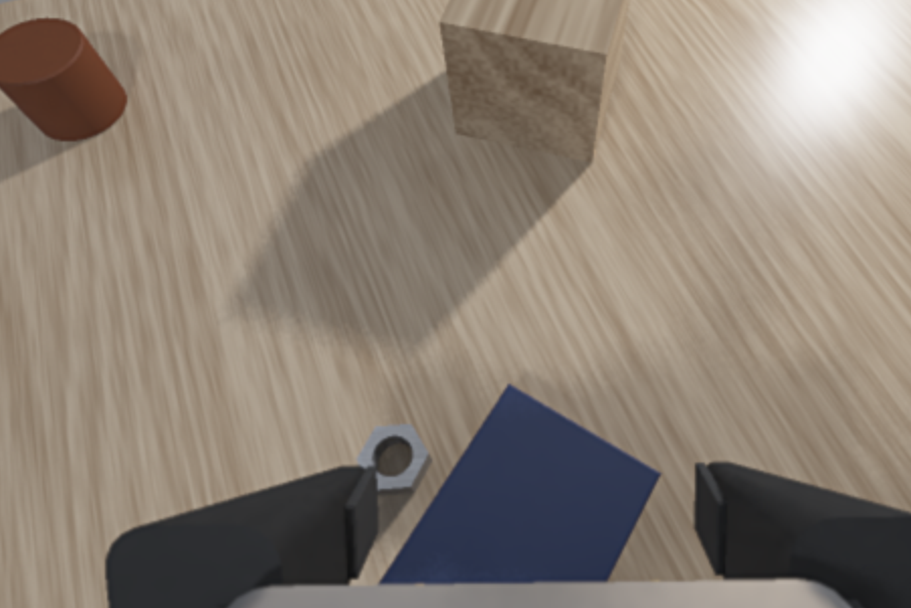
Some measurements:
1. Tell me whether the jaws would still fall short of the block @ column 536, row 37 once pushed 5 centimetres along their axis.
Yep
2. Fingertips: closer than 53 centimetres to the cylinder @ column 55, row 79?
Yep
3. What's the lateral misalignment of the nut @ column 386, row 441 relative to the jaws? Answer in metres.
Left 0.048 metres
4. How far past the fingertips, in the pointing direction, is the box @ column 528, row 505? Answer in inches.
1.3 inches
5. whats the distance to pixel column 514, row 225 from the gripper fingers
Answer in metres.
0.127 metres
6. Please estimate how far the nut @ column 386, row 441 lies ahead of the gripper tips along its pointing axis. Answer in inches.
2.3 inches
